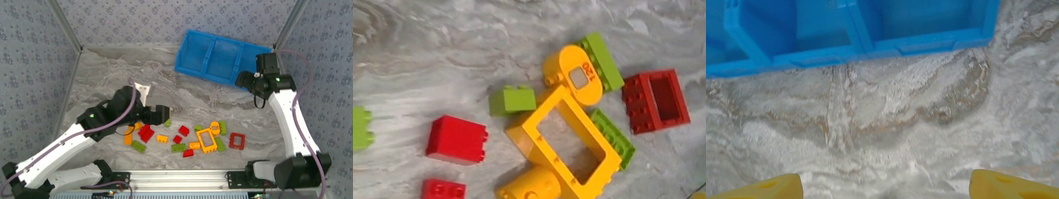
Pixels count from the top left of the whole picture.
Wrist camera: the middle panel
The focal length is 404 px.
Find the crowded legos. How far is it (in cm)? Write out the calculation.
Location: (457, 139)
Edges: (430, 134), (484, 145)
Apparent span = √((484 − 430)² + (145 − 134)²) = 55 px
Physical span ≈ 4.6 cm
Distance = focal length × physical span / apparent span = 404 × 4.6 / 55 = 33.8 cm
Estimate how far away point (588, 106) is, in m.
0.43
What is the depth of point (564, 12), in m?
0.46
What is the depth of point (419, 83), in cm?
35.9
